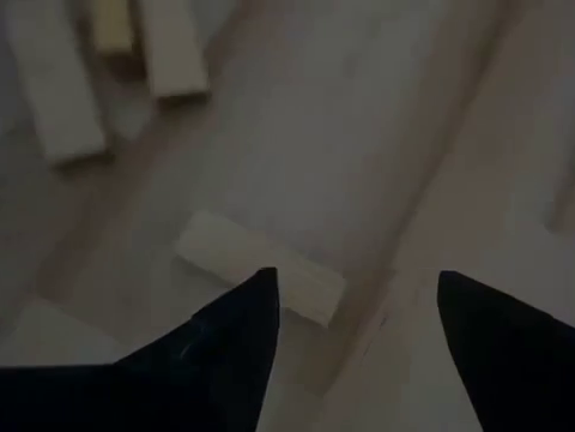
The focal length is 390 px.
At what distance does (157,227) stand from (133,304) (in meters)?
0.037

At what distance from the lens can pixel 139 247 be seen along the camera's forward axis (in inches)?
7.45

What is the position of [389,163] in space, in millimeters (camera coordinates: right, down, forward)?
(56, -28, 208)

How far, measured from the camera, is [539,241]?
0.691 feet

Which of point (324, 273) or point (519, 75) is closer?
point (324, 273)

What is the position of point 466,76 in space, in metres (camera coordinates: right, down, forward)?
(0.107, -0.083, 0.221)

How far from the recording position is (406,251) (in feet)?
0.662

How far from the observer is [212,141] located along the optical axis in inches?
7.87

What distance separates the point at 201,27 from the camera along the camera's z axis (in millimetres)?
207

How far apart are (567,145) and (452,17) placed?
4.17 inches

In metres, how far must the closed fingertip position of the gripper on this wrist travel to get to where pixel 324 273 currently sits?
0.076

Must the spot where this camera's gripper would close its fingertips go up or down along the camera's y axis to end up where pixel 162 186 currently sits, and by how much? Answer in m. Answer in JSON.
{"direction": "up", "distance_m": 0.033}

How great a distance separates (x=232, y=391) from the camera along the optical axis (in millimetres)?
69

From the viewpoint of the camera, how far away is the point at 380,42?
219 millimetres

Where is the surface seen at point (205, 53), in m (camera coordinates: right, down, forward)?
(-0.042, -0.084, 0.206)

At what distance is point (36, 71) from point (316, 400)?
0.200 metres

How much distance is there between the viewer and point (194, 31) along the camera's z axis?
0.195 m

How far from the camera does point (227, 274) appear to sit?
182 millimetres

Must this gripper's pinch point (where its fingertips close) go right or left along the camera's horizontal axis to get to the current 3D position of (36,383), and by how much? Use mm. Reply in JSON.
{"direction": "left", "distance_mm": 44}

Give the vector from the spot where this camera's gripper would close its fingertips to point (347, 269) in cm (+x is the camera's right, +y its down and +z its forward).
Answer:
(1.0, 0.9, 8.9)

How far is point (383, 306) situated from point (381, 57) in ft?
0.456

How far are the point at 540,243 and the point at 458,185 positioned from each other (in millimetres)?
60

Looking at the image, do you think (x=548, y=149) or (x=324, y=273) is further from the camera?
(x=548, y=149)

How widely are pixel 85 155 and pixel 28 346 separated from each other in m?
0.087
